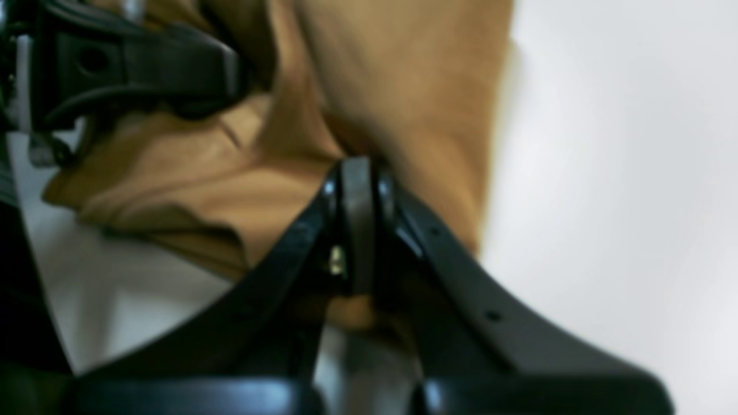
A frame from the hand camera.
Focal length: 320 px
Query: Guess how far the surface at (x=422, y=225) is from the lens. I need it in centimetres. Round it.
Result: 8 centimetres
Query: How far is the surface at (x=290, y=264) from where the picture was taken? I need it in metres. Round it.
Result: 0.07 metres
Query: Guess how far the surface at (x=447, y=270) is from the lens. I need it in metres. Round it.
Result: 0.07 metres
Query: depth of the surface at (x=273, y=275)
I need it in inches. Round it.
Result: 3 inches
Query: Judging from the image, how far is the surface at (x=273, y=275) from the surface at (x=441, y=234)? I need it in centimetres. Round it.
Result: 4 centimetres
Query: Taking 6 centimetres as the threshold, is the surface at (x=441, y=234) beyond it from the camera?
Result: Yes
